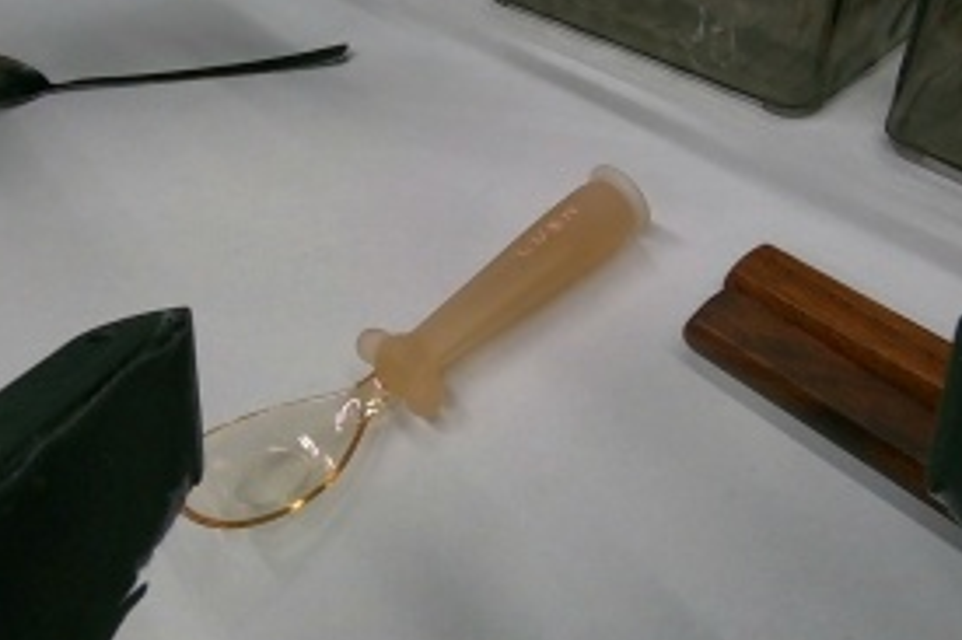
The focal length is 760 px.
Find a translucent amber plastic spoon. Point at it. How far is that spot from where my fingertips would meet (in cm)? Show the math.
Where the fingertips would meet: at (545, 320), depth ≈ 11.2 cm
Translucent amber plastic spoon: at (278, 456), depth ≈ 17.1 cm
Forward = object depth − fingertip depth = 17.1 − 11.2 = 5.9 cm
Right of the fingertips ≈ -5.5 cm
Down from the fingertips ≈ 3.4 cm
Total distance = √(forward² + right² + down²) = √(5.9² + (-5.5)² + 3.4²) = 8.8 cm
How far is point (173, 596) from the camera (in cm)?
15.2
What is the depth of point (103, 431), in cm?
6.9
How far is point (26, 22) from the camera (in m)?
0.376
